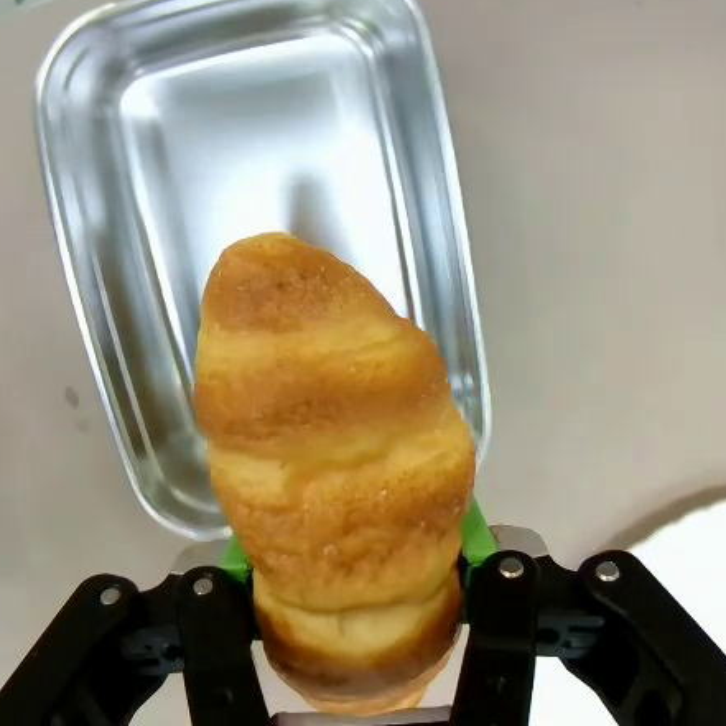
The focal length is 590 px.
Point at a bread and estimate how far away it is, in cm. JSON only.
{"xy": [333, 425], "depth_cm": 10.0}
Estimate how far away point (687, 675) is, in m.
0.072
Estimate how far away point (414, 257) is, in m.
0.225
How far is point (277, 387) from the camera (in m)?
0.101
